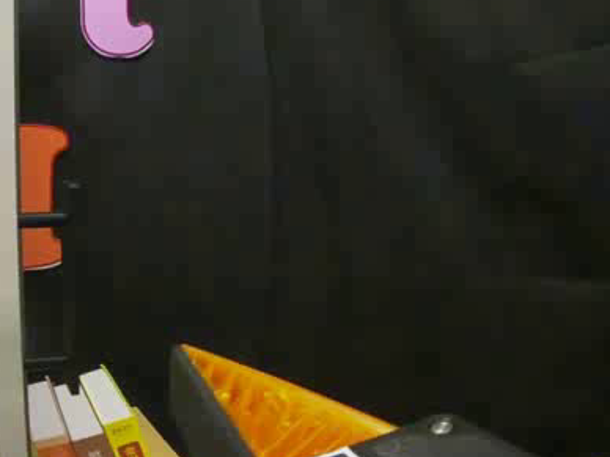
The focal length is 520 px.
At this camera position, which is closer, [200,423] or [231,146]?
[200,423]

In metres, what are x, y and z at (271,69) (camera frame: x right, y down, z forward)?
(-0.059, -0.378, 1.037)

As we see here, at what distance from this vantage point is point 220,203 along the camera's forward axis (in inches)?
38.52

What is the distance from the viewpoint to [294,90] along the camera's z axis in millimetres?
1055

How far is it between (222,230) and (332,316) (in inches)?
13.20

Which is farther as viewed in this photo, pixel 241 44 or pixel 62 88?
pixel 241 44

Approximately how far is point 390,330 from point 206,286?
1.321 ft

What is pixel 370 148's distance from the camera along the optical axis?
1017mm

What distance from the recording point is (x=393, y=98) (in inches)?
38.37

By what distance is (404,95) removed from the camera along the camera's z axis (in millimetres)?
962

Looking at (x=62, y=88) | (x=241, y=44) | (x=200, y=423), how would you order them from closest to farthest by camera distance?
1. (x=200, y=423)
2. (x=62, y=88)
3. (x=241, y=44)

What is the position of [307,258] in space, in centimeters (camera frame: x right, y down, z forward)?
(0.8, 7.1, 109.9)

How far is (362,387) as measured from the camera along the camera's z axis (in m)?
1.07

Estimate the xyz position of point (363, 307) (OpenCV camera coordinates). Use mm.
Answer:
(137, 185, 1060)

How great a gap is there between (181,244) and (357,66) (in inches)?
21.27

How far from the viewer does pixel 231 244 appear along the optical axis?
1012 millimetres

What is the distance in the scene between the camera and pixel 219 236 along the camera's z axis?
989 millimetres

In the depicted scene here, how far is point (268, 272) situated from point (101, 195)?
41.7 cm

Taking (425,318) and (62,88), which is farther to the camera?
(425,318)

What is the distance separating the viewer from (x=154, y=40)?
2.768 feet

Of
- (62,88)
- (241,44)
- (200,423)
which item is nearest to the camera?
(200,423)

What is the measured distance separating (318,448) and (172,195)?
83.8cm

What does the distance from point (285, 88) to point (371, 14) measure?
0.26m
